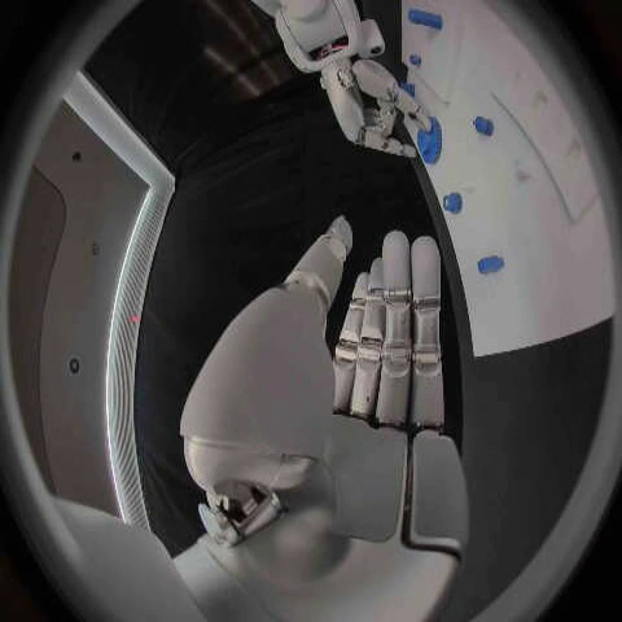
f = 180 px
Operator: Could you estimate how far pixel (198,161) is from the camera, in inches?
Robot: 48.5 inches.
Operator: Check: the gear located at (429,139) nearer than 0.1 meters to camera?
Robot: No.
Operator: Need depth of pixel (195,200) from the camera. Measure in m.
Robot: 1.082 meters.
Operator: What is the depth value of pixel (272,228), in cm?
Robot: 83.6 centimeters.
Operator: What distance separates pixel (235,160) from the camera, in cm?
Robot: 110.2 centimeters.
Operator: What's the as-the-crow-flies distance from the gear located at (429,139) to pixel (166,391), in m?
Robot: 1.243 meters.
